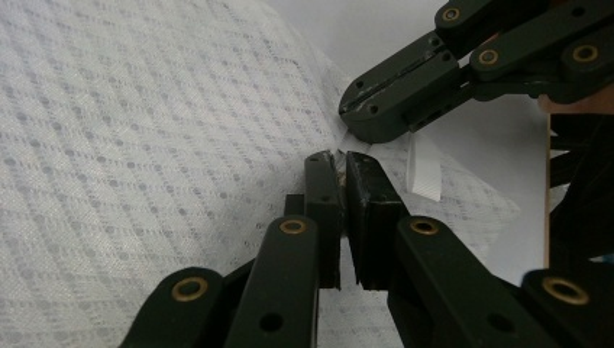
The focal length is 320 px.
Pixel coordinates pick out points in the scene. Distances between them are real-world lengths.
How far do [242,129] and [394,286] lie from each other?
0.226 feet

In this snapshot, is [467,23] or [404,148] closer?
[467,23]

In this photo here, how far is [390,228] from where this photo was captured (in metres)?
0.074

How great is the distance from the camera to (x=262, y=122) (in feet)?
0.368

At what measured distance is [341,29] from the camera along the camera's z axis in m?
0.147

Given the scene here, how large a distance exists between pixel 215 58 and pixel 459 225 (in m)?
0.118

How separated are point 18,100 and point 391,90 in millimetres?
108

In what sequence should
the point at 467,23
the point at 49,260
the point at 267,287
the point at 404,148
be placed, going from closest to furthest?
the point at 267,287, the point at 49,260, the point at 467,23, the point at 404,148

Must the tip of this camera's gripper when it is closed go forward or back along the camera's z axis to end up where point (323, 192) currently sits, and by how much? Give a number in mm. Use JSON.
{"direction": "back", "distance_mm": 33}

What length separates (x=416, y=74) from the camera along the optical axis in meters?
0.099

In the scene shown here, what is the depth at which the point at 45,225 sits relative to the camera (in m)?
0.077

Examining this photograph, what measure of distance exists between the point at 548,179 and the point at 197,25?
7.51 inches

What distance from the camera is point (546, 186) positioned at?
168 mm

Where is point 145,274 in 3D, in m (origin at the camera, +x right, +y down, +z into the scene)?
(-0.042, 0.026, 0.082)

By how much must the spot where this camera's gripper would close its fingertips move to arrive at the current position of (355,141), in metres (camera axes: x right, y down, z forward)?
(0.009, -0.015, 0.011)

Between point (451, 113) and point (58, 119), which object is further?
point (451, 113)

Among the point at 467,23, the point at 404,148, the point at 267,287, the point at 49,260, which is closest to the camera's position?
the point at 267,287

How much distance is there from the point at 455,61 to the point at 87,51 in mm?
113

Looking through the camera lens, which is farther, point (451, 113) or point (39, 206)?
point (451, 113)

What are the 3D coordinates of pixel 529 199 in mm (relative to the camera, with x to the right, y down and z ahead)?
(113, 13, 159)

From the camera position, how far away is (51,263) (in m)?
0.075

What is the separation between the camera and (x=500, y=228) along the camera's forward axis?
0.465 feet

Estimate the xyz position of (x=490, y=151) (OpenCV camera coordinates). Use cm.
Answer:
(9.3, -1.2, 15.9)

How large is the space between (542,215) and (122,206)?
0.608 feet

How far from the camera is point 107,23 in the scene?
10.3 cm

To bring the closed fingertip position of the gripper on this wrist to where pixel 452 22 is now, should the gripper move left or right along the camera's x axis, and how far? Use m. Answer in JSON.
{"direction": "right", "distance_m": 0.037}

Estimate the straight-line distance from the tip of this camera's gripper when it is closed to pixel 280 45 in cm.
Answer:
6.0
